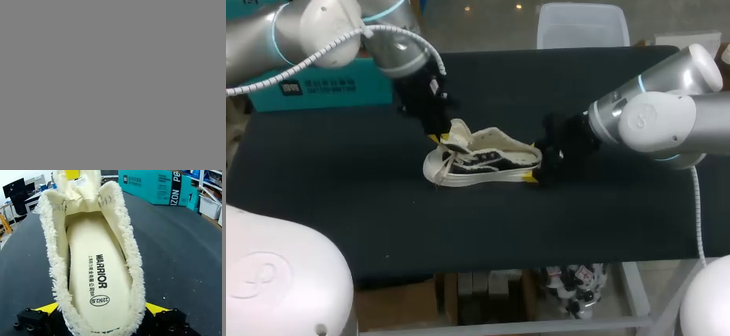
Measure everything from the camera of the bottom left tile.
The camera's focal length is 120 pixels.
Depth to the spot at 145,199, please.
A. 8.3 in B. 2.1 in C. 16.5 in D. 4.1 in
C
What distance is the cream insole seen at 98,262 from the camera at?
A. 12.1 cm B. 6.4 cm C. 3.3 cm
A
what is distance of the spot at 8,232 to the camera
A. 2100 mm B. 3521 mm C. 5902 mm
A
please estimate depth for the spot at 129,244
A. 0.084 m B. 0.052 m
A
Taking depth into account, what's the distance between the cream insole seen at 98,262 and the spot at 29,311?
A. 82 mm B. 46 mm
A
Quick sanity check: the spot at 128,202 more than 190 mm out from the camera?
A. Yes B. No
A
